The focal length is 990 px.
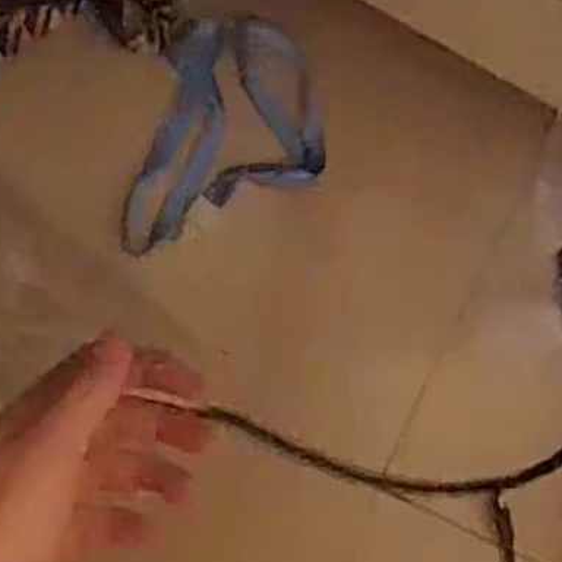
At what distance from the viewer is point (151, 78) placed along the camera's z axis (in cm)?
62.6

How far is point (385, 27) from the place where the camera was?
64.1cm

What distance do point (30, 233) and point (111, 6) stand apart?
15.5 cm

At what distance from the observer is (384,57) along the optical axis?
2.108 feet

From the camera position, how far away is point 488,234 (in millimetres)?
662

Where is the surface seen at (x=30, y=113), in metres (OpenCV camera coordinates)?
(-0.161, -0.107, 0.618)

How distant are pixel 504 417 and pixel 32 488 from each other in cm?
43.5

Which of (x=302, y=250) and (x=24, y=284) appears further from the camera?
(x=302, y=250)

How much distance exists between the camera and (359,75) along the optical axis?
25.43 inches

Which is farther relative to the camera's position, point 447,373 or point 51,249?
point 447,373

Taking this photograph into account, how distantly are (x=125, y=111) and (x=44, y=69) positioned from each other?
5.9 centimetres

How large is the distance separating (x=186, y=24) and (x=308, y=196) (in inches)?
5.54

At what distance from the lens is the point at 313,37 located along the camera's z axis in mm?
638

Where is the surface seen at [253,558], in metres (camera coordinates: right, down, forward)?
(-0.020, 0.193, 0.707)

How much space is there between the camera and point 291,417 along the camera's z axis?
2.257 ft

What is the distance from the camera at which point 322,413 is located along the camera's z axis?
0.692 meters

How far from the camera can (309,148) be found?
659 millimetres

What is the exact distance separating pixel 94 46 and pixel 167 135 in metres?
0.075

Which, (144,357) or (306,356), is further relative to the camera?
(306,356)

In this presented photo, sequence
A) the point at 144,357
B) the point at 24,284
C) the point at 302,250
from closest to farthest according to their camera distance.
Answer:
the point at 144,357 → the point at 24,284 → the point at 302,250

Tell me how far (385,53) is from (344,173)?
0.083 meters

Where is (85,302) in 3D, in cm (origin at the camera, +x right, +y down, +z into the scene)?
(-12.5, 1.4, 62.7)

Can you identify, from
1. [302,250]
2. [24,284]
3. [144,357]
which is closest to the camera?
[144,357]
